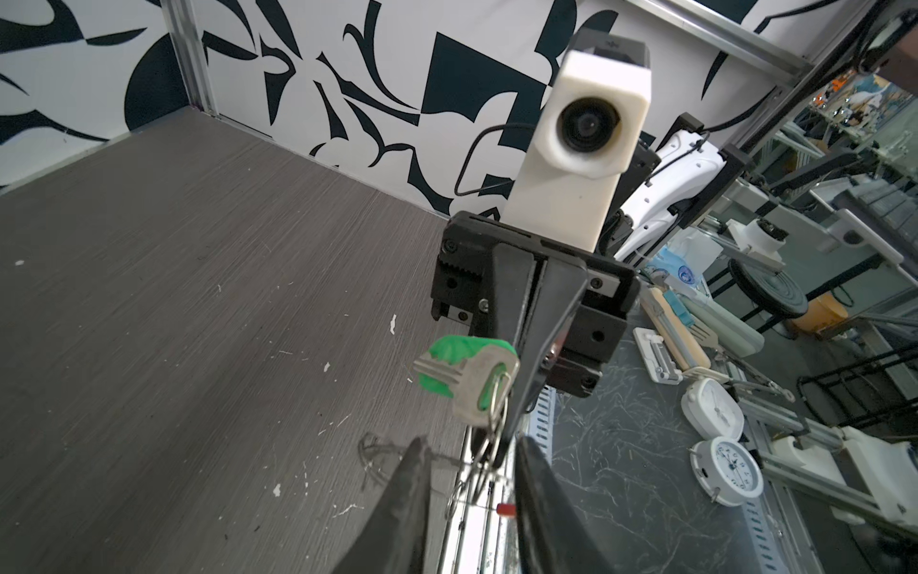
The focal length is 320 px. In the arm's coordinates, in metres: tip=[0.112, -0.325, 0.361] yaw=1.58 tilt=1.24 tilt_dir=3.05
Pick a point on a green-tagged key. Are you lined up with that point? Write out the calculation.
Green-tagged key: at (466, 367)
Spot straight below the gripper: (371, 562)
Offset right in the picture ≈ -0.003 m
Offset up in the picture ≈ 0.025 m
Picture right, in the arm's axes = (cos(yaw), sin(yaw)) = (cos(1.58), sin(1.58)) = (-0.009, 1.000)
Picture up, in the arm's axes = (-sin(yaw), cos(yaw)) = (-1.000, -0.009)
Move = offset right × picture right + offset up × picture up = -0.003 × (-0.009, 1.000) + 0.025 × (-1.000, -0.009) = (-0.025, -0.003) m
Target = tip + move = (0.112, -0.325) + (-0.025, -0.003) = (0.087, -0.328) m
Distance to move = √((-0.025)² + (-0.003)²) = 0.025 m
Lined up (within 0.02 m)? 0.025 ≥ 0.02, so no
